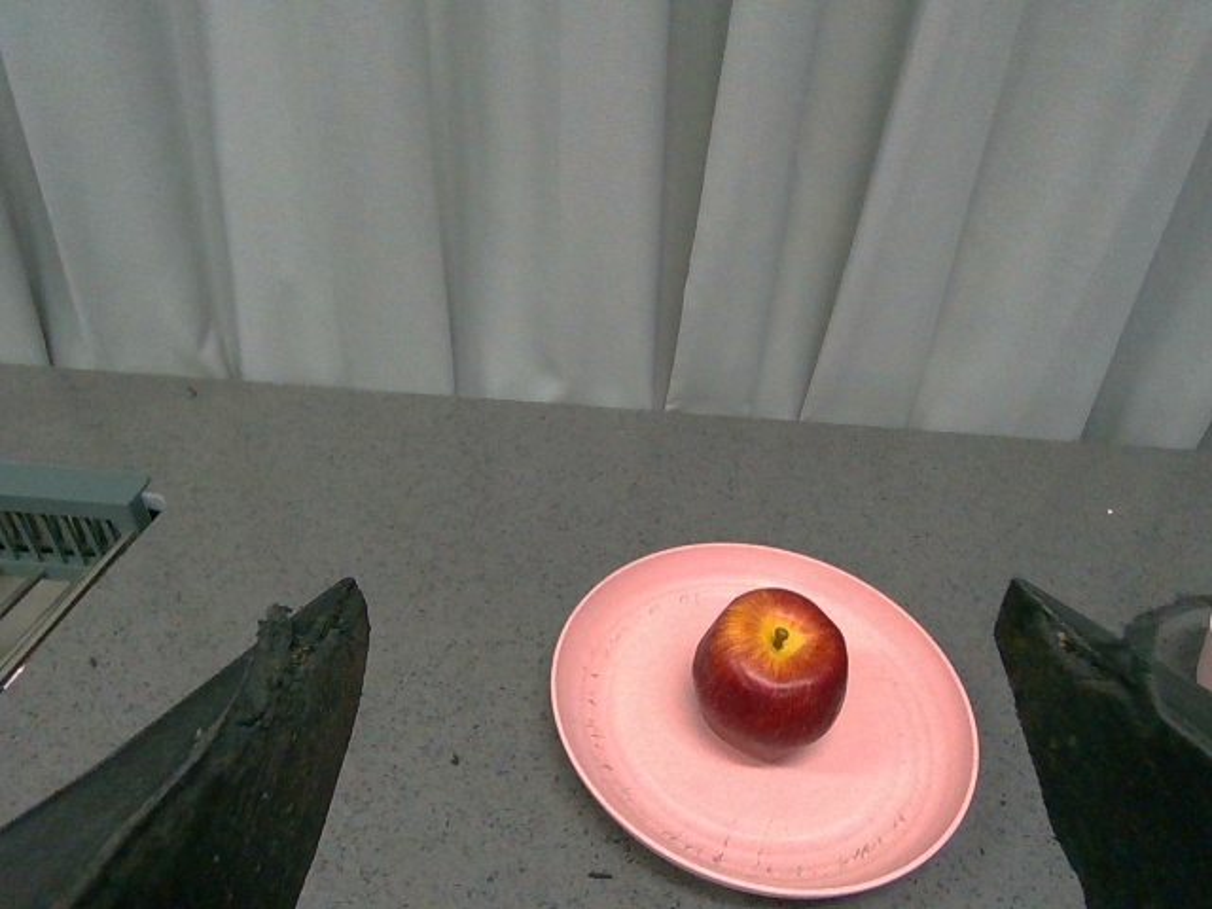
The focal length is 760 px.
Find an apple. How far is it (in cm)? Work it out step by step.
Position in the image: (773, 673)
Opposite edges: (724, 738), (819, 610)
Apparent span = √((819 − 724)² + (738 − 610)²) = 159 px
Actual span ≈ 8.1 cm
Depth = focal length × actual span ÷ apparent span = 760 × 8.1 ÷ 159 = 38.7 cm
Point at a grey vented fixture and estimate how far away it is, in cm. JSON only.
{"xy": [67, 523], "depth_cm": 58.4}
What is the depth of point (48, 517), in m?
0.581
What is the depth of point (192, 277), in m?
0.706
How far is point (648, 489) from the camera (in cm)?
61.3
